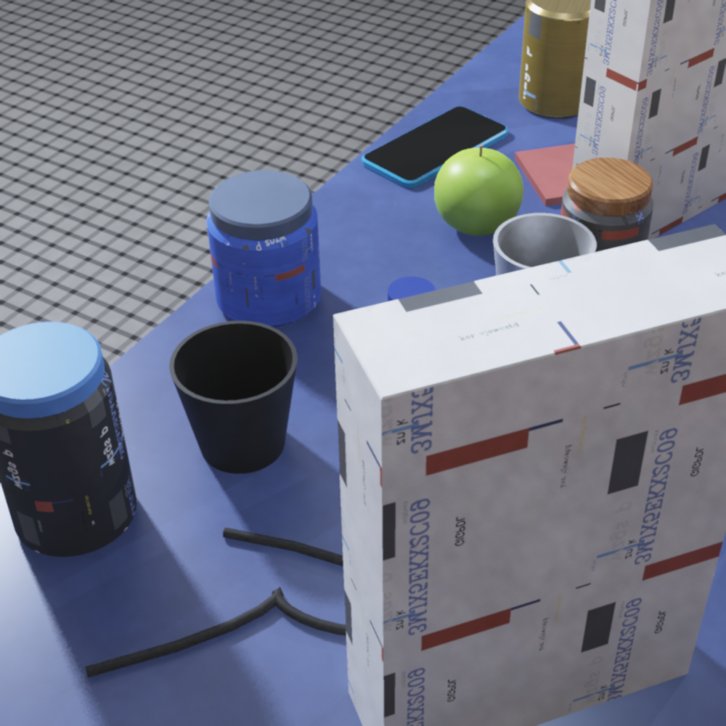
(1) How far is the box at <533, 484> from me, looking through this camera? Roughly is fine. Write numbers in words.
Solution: fifty-five centimetres
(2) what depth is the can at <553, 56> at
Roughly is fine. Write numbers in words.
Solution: one hundred sixteen centimetres
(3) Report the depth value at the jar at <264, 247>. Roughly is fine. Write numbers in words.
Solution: ninety centimetres
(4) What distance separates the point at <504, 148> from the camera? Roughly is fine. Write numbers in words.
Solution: one hundred sixteen centimetres
